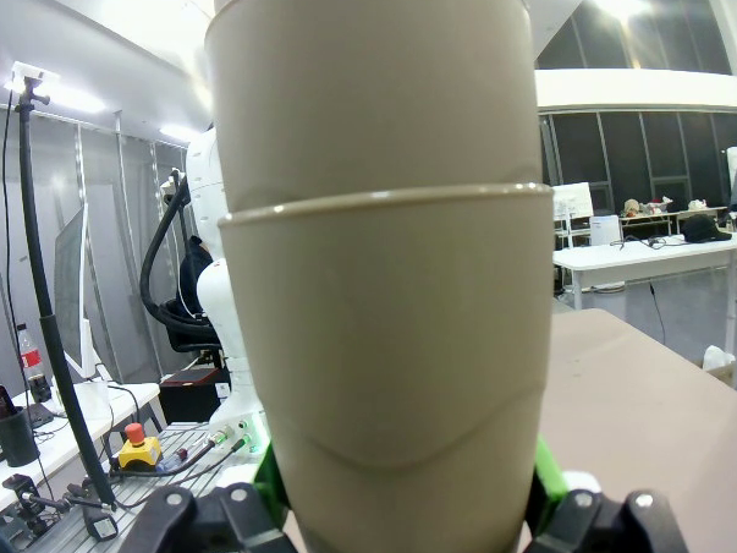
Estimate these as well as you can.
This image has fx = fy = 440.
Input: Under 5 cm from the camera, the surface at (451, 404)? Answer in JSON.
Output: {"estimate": false}
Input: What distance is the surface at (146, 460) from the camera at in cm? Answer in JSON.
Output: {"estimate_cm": 77.8}
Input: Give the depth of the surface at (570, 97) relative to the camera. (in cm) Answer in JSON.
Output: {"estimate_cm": 516.5}
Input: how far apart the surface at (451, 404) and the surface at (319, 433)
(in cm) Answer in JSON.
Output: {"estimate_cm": 2.4}
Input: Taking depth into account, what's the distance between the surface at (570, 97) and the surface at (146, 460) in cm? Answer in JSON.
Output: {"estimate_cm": 612.1}
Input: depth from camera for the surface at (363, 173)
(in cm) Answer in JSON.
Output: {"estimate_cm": 6.3}
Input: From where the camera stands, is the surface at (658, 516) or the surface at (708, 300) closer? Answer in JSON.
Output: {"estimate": "surface at (658, 516)"}
